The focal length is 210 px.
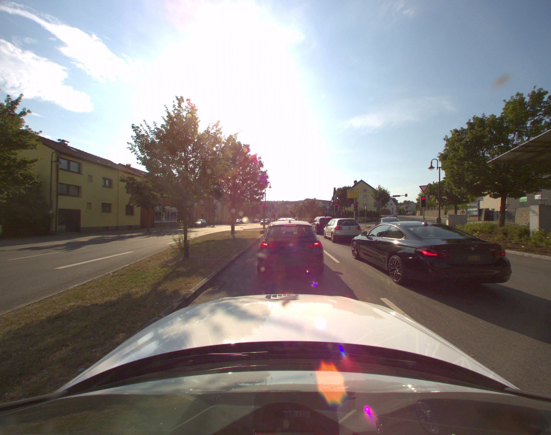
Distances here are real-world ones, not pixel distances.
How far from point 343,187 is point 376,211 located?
1944cm

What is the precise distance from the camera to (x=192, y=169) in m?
7.09

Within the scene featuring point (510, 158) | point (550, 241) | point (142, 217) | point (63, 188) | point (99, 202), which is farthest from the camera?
point (142, 217)

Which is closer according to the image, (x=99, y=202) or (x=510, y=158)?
(x=510, y=158)

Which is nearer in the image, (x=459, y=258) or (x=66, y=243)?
(x=459, y=258)

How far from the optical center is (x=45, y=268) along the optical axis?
21.7ft

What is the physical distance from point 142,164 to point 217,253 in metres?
4.01

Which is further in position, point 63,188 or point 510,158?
point 63,188

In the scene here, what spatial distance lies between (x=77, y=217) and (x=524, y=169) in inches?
1336

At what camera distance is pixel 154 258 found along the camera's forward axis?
726cm

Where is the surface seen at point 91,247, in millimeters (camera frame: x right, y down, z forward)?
(-10512, 1728, 11539)

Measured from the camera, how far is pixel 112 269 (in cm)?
623

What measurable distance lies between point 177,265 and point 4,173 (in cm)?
1417

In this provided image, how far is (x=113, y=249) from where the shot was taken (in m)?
10.6

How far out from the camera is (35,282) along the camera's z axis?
5.02 m

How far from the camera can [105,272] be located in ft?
19.2

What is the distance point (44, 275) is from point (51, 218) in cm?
1673

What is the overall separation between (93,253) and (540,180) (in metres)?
23.4

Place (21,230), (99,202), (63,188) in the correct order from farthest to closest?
1. (99,202)
2. (63,188)
3. (21,230)

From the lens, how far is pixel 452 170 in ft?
48.6

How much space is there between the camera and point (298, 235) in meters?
5.02

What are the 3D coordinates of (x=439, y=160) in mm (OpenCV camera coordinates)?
(11994, -4162, 15491)

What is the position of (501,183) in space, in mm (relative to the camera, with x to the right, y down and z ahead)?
(13352, -1935, 12415)
